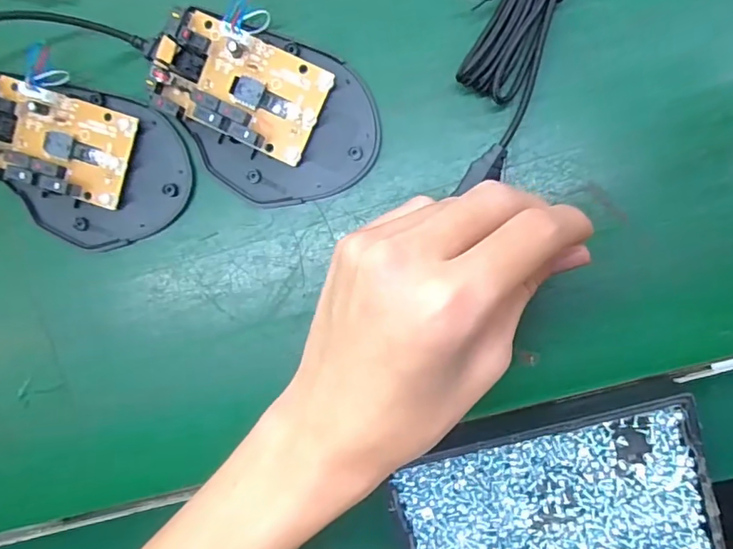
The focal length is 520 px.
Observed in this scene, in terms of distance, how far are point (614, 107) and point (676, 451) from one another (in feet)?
0.498

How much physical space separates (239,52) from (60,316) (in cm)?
15.7

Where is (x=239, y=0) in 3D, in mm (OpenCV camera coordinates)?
(-52, -114, 224)

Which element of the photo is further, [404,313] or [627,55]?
[627,55]

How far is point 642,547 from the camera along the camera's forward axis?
0.216 m

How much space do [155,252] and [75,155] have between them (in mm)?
55

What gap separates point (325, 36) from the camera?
9.24 inches

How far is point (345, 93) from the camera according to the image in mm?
235

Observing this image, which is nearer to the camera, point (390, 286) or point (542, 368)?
point (390, 286)

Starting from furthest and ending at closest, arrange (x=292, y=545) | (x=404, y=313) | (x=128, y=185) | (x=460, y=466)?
(x=128, y=185)
(x=460, y=466)
(x=292, y=545)
(x=404, y=313)

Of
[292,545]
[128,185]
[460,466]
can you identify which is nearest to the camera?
[292,545]

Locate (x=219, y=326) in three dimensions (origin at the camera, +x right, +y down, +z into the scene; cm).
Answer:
(-7.0, 2.5, 25.2)

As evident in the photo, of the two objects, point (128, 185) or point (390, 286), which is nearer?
point (390, 286)

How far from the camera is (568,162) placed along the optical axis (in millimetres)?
226

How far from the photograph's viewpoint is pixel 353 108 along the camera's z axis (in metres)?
0.235

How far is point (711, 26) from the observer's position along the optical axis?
0.698ft

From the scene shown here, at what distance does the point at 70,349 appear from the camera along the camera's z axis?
27.0 cm

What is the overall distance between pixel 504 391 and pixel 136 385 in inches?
7.26

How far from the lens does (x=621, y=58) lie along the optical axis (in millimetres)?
220

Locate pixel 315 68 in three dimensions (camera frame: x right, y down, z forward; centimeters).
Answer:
(-2.2, -9.0, 23.1)

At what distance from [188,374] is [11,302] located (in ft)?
0.311

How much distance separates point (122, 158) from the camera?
0.246 meters

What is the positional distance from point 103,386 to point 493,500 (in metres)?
0.202
